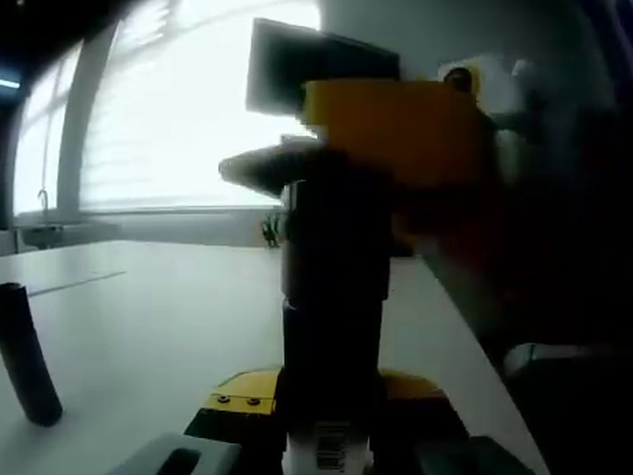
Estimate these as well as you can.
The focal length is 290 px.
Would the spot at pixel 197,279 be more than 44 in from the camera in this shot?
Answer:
no
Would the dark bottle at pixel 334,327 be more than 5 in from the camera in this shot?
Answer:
no
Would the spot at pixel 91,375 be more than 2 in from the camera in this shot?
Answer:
yes
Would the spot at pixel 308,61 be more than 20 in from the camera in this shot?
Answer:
yes
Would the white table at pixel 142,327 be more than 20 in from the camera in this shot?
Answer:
no
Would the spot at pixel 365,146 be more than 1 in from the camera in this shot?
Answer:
yes
